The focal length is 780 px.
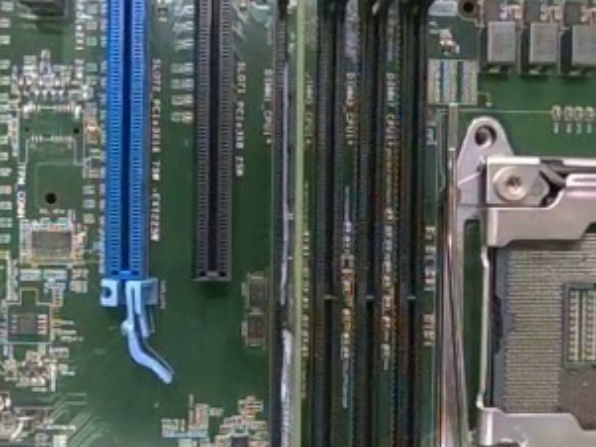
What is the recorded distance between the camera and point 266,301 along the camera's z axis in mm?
192

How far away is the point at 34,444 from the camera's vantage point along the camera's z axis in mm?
186

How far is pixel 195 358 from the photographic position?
0.190m

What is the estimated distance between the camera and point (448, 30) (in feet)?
0.655

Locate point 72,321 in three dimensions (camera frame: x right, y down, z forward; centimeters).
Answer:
(-5.6, 2.4, 18.9)

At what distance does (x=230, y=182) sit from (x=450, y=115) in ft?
0.186

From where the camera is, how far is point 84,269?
0.190m

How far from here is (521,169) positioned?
0.637 feet

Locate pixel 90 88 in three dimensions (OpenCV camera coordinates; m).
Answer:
(-0.051, -0.033, 0.193)

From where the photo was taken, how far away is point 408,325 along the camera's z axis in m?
0.193

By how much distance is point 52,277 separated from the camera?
18.9cm

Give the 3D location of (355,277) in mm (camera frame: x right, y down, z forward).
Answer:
(14, 14, 193)

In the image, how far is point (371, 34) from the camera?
0.196 m

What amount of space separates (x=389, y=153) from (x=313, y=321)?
4.5 cm

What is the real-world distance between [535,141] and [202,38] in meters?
0.086

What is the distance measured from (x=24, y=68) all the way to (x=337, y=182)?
8.1cm

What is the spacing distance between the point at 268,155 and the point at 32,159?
0.189ft

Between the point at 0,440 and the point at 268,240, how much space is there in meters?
0.082
